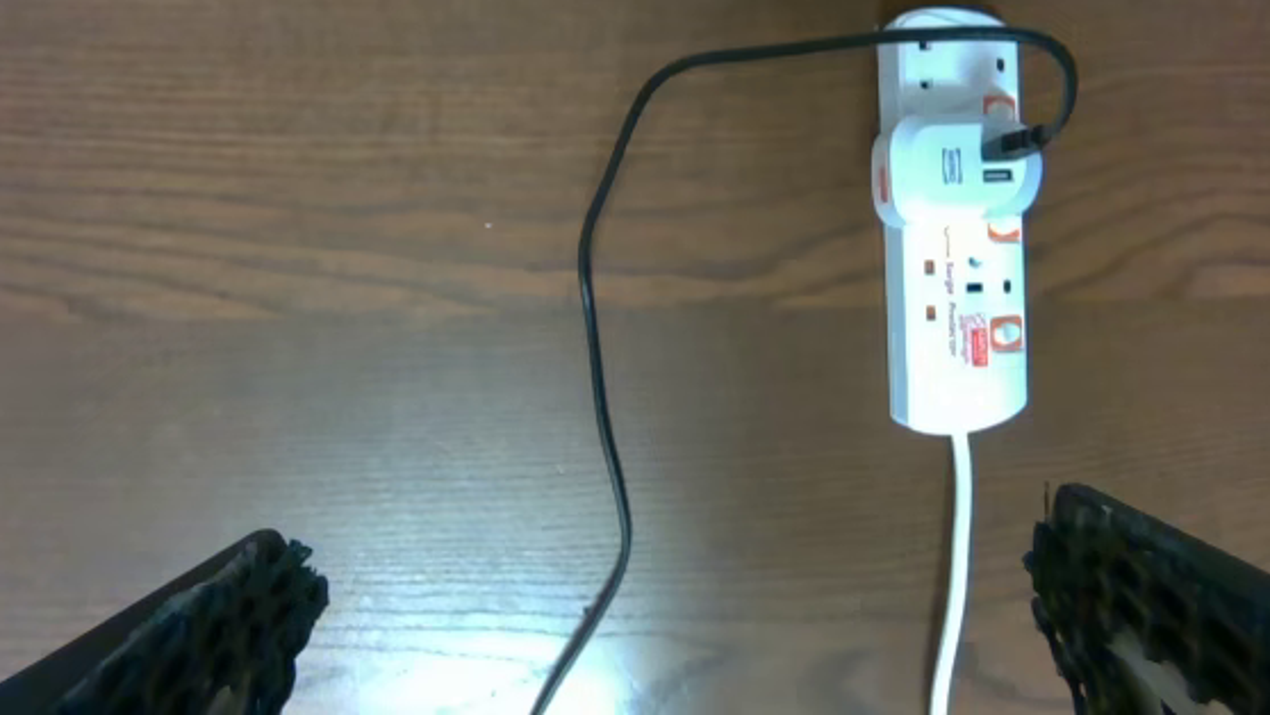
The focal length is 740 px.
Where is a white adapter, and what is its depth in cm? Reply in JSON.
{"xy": [952, 194], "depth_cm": 32.5}
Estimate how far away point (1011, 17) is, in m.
0.386
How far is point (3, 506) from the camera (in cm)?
35.7
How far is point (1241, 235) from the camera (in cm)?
39.7
